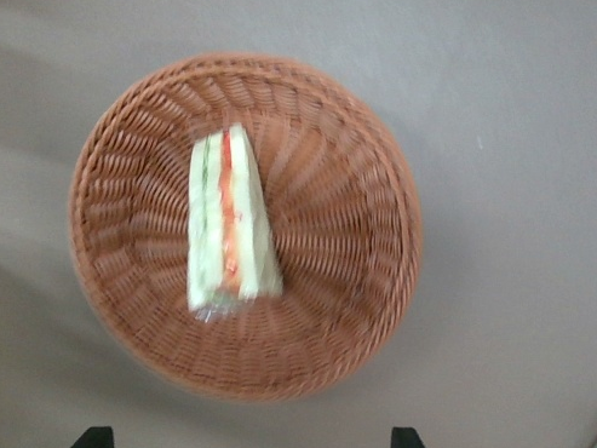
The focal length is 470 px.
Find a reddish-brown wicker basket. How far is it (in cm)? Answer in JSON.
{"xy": [350, 229], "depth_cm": 41.7}
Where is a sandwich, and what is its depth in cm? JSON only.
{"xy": [228, 222], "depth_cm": 34.0}
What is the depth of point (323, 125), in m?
0.375
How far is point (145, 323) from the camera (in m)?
0.441
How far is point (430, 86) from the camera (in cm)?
37.7
